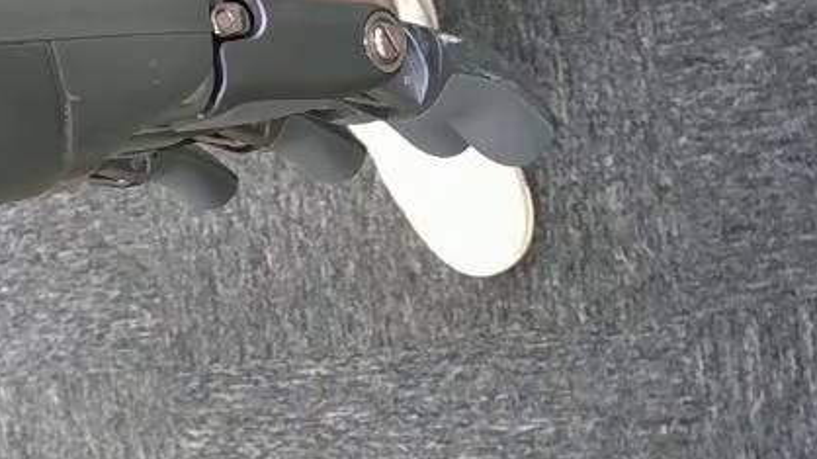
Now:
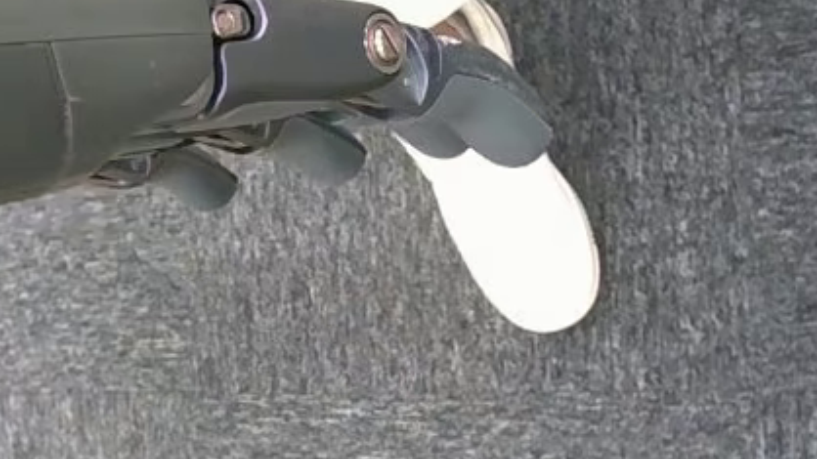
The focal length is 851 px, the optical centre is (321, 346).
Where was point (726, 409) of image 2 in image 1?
[664, 334]
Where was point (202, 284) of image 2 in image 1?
[167, 262]
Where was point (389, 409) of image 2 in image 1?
[350, 365]
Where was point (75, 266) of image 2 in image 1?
[49, 257]
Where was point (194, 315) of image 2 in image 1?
[162, 293]
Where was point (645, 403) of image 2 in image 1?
[588, 336]
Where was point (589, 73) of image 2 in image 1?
[508, 22]
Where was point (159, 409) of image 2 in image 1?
[138, 386]
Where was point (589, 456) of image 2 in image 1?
[540, 392]
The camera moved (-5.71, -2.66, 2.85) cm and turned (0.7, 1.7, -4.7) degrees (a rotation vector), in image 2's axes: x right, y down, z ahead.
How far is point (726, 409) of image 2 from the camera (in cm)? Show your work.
Same point in image 1: (664, 334)
Lens distortion: small
With the camera's turn undone = (664, 334) rotated by (-0.7, -1.7, 4.7) degrees = (634, 371)
Shift in x = 634 - 726 = -92 px
Pixels from centre = 634 - 321 = 313 px
Depth = (focal length * move right - pixels from centre * move ahead) / shift = (851 * (-5.71) - 313 * 2.85) / (-92) = (-4859.21 - 892.05) / (-92) = -5751.26 / (-92) = 62.5 cm
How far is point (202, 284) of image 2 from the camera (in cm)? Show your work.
Same point in image 1: (167, 262)
Lens distortion: small
With the camera's turn undone = (167, 262) rotated by (-0.7, -1.7, 4.7) degrees = (148, 259)
Shift in x = 148 - 202 = -54 px
Pixels from centre = 148 - 321 = -173 px
Depth = (focal length * move right - pixels from centre * move ahead) / shift = (851 * (-5.71) - (-173) * 2.85) / (-54) = (-4859.21 - (-493.05)) / (-54) = -4366.16 / (-54) = 80.9 cm
